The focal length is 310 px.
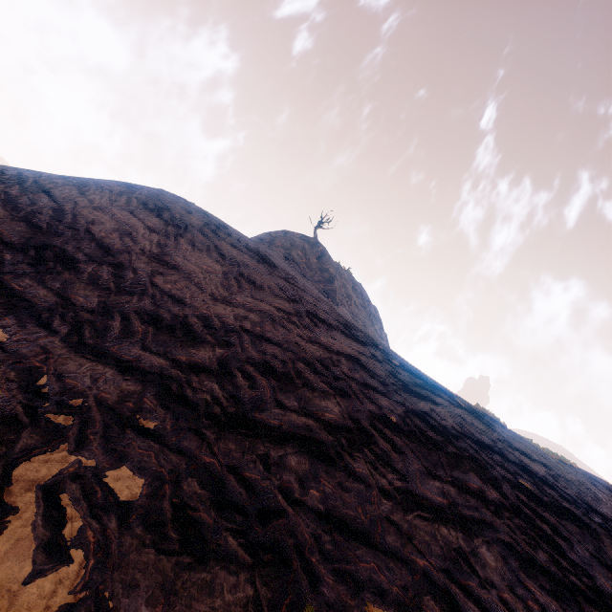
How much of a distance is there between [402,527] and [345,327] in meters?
7.69

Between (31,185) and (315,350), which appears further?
(31,185)

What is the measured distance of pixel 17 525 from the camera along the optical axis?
2.56 metres

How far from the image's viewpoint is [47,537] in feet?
8.49

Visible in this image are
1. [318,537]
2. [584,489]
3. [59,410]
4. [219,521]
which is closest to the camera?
[219,521]

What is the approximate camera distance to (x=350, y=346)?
9.93m

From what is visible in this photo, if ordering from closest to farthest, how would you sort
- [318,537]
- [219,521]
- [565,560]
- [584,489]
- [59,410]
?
[219,521] → [318,537] → [59,410] → [565,560] → [584,489]

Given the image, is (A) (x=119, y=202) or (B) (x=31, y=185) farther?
(A) (x=119, y=202)

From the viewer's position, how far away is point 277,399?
6.10 meters

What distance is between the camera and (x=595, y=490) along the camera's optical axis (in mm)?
8742

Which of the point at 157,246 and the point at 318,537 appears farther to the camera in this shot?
the point at 157,246

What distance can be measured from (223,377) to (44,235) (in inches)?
265

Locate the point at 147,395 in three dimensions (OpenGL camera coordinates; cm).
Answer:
(-260, -147, -504)

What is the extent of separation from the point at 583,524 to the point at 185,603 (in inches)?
295

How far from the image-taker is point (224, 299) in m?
9.55

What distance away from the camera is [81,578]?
95.7 inches

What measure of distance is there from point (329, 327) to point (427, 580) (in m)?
7.48

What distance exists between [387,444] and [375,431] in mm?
337

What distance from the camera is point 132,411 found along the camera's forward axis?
4543mm

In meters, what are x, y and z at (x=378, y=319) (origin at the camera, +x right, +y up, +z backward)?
(8.06, -1.55, -34.16)

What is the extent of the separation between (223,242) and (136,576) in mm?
12674

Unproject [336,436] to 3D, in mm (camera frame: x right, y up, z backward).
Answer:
(554, -2399, -5625)

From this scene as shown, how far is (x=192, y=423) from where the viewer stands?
4.80 metres
